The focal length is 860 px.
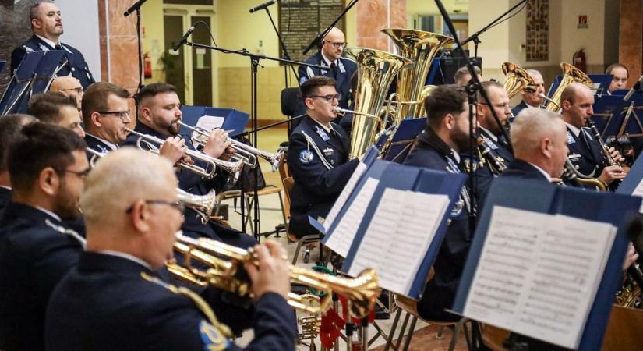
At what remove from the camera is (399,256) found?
9.29ft

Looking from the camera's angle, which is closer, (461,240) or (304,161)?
(461,240)

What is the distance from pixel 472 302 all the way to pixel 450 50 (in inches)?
226

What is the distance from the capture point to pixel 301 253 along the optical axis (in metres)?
7.06

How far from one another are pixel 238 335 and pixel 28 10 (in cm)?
556

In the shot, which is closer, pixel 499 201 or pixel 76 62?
pixel 499 201

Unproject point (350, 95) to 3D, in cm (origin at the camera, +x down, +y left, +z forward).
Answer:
(-69, -25, 743)

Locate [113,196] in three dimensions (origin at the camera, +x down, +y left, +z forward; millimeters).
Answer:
(51, 509, 2098)

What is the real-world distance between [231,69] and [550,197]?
14.5 metres

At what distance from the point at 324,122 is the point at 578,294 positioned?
134 inches

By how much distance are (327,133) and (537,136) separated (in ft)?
6.92

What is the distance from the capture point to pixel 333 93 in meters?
5.60

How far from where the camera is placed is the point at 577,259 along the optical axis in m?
2.38

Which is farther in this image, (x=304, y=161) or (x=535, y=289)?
(x=304, y=161)

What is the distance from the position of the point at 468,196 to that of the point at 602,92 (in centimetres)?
461

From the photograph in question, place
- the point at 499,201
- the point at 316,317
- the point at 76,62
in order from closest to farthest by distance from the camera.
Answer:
the point at 499,201 < the point at 316,317 < the point at 76,62

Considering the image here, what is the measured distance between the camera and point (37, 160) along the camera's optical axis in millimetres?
2600

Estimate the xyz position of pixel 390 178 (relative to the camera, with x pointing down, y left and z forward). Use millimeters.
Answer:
(10, -249, 3078)

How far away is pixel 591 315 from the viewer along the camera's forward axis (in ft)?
7.70

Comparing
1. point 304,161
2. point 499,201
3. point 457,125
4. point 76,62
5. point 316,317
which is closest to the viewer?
point 499,201

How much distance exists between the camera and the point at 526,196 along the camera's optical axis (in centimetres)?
256

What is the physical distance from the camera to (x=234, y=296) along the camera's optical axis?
2.39 meters

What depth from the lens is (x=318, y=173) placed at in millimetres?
5305
